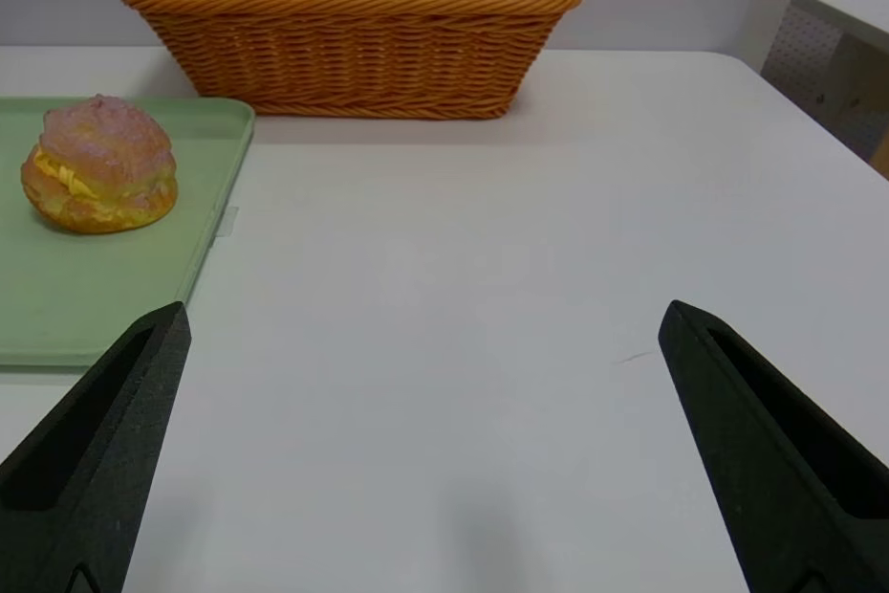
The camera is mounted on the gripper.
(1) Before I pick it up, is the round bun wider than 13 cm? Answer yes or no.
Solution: No.
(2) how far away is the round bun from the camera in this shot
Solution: 31.5 cm.
